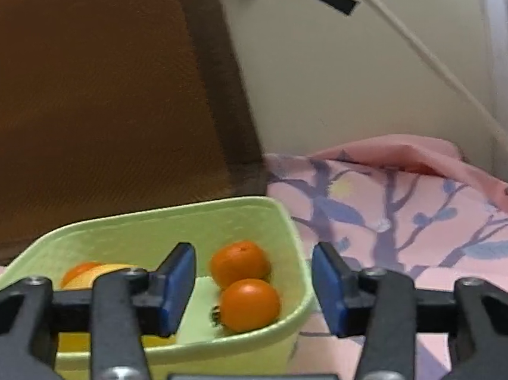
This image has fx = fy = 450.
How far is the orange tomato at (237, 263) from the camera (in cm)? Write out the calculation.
Actual size ≈ 3.8 cm
Edges: (209, 270), (267, 256)
Size in pixels = √((267 - 209)² + (270 - 256)²) = 60 px
Distance from the camera = focal length · actual size / size in pixels = 450 · 3.8 / 60 = 28.5 cm
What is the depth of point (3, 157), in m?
0.442
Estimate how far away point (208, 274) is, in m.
0.311
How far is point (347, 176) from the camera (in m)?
0.424
